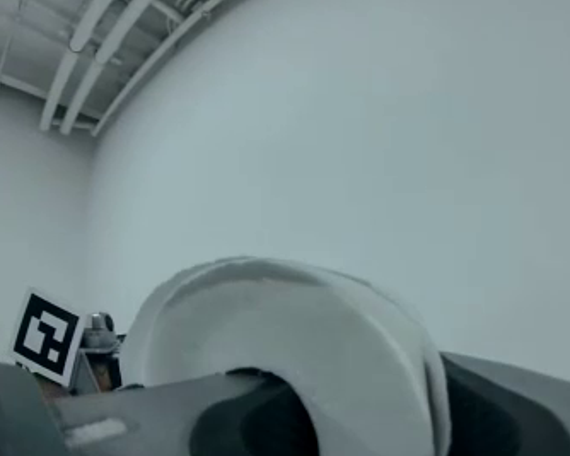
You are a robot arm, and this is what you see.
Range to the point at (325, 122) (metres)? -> 0.60
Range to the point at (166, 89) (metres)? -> 1.32
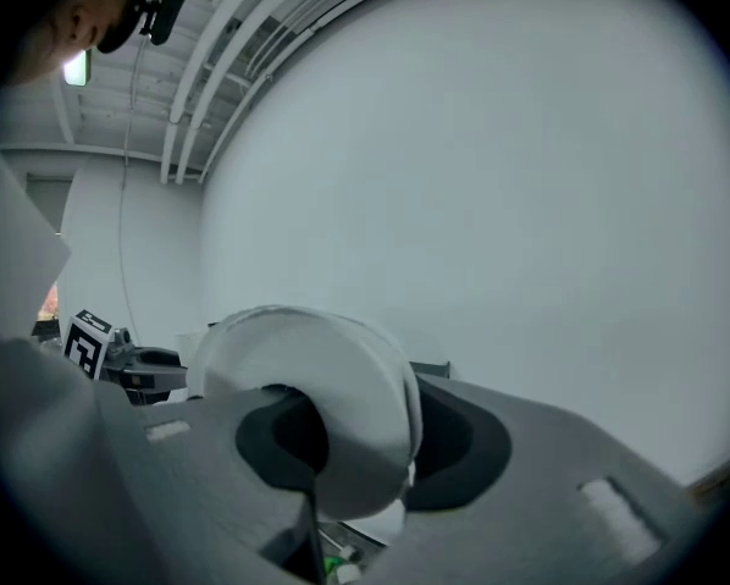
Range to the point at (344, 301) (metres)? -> 0.41
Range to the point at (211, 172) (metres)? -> 1.38
